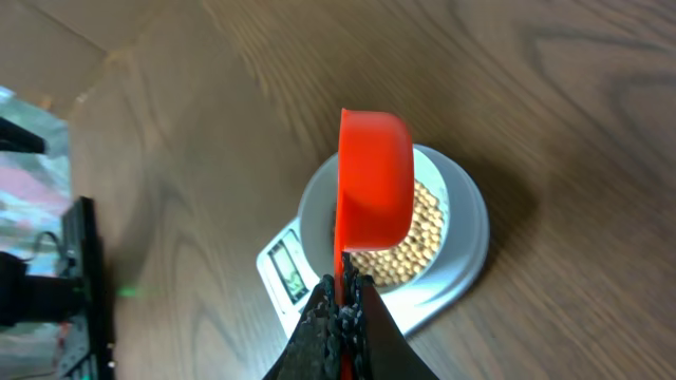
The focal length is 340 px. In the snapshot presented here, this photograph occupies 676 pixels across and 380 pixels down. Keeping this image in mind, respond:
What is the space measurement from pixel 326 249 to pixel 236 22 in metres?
0.487

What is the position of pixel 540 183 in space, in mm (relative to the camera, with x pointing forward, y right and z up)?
(280, 169, 4)

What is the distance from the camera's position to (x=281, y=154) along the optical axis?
433 mm

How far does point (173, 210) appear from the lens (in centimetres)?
50.2

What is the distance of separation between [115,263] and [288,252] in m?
0.349

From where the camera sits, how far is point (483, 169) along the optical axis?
30.6 cm

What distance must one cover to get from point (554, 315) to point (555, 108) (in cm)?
17.1

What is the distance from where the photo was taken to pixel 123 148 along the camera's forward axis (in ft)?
2.100

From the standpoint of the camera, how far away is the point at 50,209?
993mm

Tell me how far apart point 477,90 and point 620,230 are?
168 millimetres

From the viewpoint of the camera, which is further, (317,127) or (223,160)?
(223,160)

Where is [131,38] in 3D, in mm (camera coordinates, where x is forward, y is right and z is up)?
(800, -479, 353)

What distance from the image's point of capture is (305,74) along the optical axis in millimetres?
462

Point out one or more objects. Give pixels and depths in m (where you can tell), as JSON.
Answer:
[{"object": "scoop", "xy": [376, 190]}, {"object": "beans", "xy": [425, 228], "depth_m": 0.264}, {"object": "bowl", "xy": [468, 211], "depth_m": 0.259}, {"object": "scale", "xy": [285, 268], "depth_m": 0.349}]

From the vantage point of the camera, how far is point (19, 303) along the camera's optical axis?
0.434 m

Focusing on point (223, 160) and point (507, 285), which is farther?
point (223, 160)

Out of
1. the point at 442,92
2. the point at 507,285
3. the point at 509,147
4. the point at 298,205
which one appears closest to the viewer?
the point at 507,285

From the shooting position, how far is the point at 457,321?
0.902 feet
